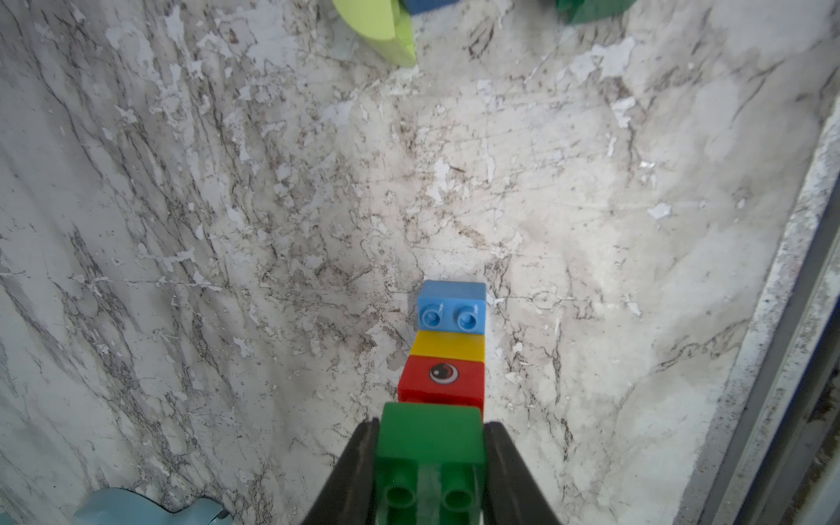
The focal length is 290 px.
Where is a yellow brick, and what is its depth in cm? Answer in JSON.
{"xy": [447, 346], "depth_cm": 12.1}
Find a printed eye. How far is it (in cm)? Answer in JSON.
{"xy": [441, 379], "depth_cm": 10.5}
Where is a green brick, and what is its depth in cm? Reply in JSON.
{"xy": [429, 439], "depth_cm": 7.2}
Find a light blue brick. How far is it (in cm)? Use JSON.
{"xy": [452, 304], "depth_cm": 12.9}
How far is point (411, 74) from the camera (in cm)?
12.6
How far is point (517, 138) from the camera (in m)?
0.13
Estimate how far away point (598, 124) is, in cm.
11.9
